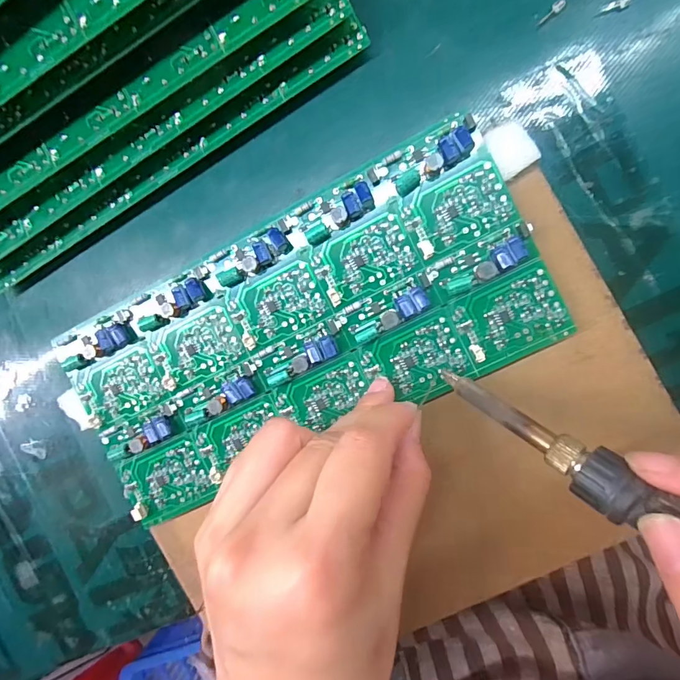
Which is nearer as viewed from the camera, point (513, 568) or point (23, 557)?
point (513, 568)

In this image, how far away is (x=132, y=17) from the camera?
0.155m

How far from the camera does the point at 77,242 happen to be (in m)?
0.206

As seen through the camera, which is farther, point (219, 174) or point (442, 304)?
point (219, 174)

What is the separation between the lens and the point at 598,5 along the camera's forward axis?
0.171 metres

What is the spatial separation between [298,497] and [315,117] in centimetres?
16.8

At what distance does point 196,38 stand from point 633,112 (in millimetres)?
190

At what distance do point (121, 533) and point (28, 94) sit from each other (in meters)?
0.218

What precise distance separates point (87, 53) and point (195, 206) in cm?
6.9

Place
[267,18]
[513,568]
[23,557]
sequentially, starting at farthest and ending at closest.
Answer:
1. [23,557]
2. [513,568]
3. [267,18]

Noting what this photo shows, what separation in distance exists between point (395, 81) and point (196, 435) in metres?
0.194

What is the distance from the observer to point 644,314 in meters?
0.179

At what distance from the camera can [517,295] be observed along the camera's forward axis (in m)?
0.174

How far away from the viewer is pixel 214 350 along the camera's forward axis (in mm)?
193

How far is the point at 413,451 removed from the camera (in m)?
0.156

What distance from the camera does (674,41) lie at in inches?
6.68

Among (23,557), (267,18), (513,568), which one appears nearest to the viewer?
(267,18)

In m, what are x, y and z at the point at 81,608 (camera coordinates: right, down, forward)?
(-0.148, 0.154, 0.229)

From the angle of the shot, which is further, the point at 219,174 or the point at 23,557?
the point at 23,557

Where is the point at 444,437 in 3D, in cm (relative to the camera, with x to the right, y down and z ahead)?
(5.1, 4.8, 19.4)

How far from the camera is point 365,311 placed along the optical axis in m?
0.183

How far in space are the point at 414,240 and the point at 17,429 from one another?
0.242 meters

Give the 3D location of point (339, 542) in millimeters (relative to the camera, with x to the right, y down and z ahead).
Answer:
(0, 55, 109)
